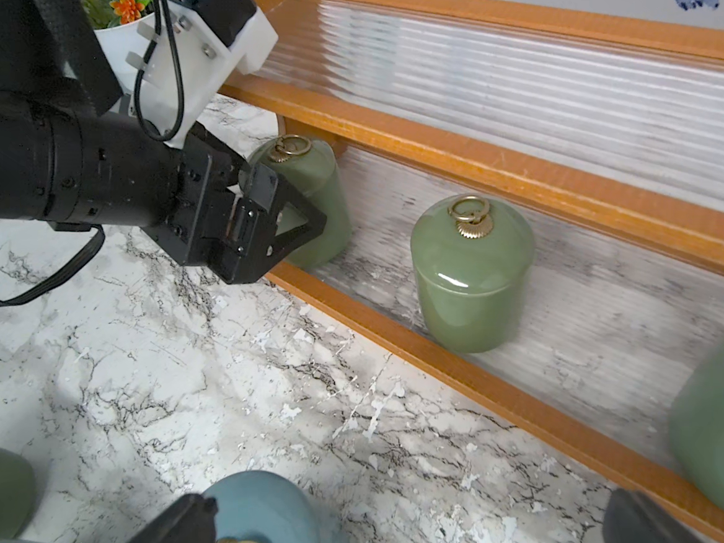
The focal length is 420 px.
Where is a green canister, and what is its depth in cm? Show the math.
Location: (473, 236)
Edges: (465, 195), (487, 350)
Apparent span = sqrt((487 - 465)**2 + (350 - 195)**2) = 157 px
True span ~ 9.5 cm
Depth = focal length * true span / apparent span = 420 * 9.5 / 157 = 25.4 cm
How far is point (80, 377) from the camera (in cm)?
34.6
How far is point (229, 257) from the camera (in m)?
0.243
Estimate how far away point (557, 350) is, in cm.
29.9
